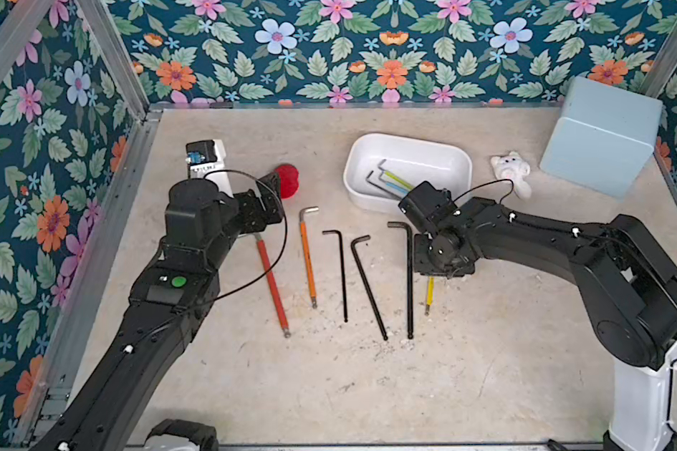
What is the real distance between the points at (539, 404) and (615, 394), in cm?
24.0
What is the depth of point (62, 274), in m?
0.983
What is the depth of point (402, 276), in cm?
95.6
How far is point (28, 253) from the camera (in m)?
0.886
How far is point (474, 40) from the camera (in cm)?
113.2
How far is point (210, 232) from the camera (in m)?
0.622
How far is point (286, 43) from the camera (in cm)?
113.6
